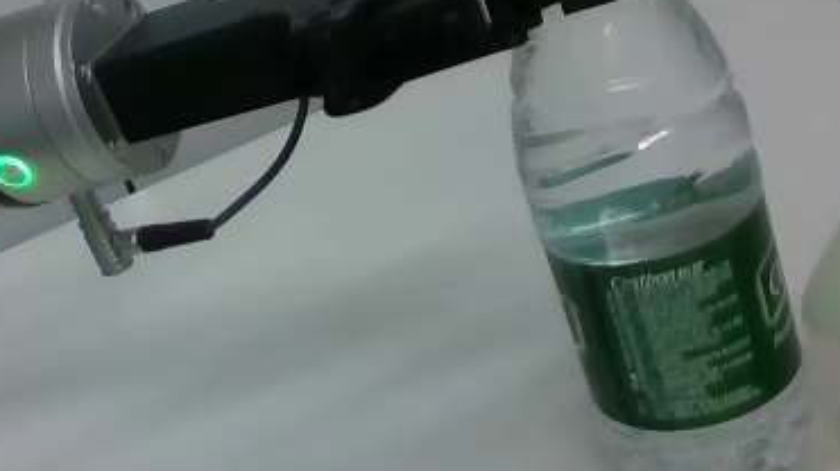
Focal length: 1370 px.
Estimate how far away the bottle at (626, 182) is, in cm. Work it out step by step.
Actual size: about 5.7 cm
Endpoints: (533, 211), (750, 144)
Size in pixels = sqrt((750 - 533)^2 + (211 - 144)^2) = 227 px
Depth = focal length * actual size / size in pixels = 1370 * 5.7 / 227 = 34.4 cm
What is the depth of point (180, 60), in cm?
37.2
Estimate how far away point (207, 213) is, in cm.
69.2
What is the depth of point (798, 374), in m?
0.368
